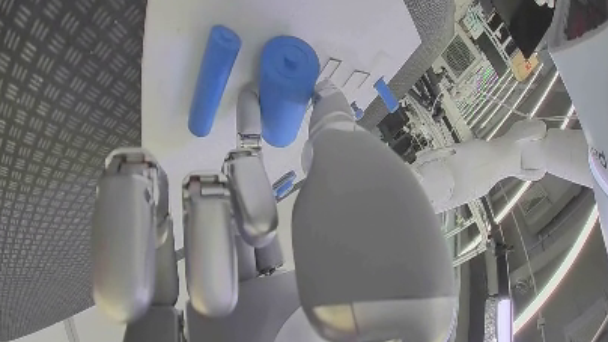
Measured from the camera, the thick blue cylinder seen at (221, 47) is 8.0 cm away.
